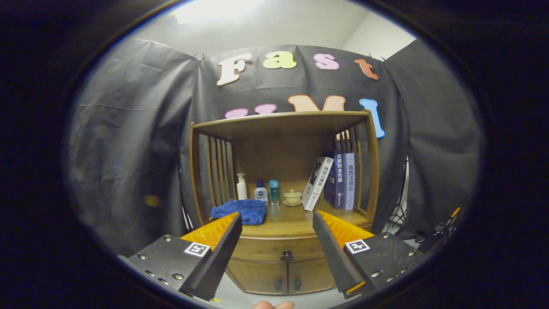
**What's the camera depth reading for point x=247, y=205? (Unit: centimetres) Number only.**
49.1

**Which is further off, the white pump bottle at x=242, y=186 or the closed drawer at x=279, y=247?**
white pump bottle

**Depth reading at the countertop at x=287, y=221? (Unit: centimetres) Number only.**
44.9

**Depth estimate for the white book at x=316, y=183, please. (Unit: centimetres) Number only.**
52.0

